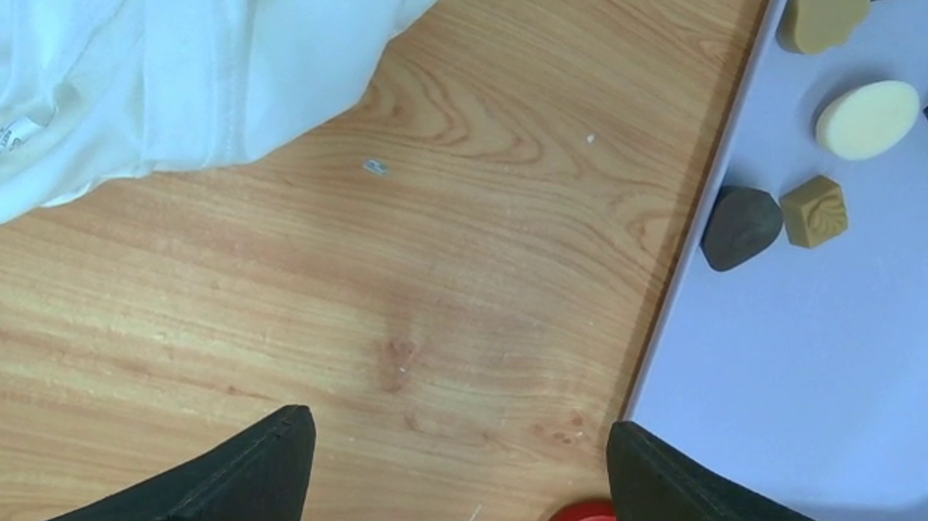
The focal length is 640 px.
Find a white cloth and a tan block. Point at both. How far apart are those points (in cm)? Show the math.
White cloth: pixel (15, 92), depth ≈ 16.2 cm
Tan block: pixel (814, 207), depth ≈ 25.7 cm
Gap in the image plane ≈ 25.7 cm
Depth gap = 25.7 - 16.2 = 9.5 cm
Total distance = √(gap in the image plane² + depth gap²) = √(25.7² + 9.5²) = 27.4 cm
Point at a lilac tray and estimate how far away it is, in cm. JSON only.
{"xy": [850, 356], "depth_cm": 31.1}
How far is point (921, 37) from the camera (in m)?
0.25
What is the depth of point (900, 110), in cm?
24.4
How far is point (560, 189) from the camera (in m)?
0.25
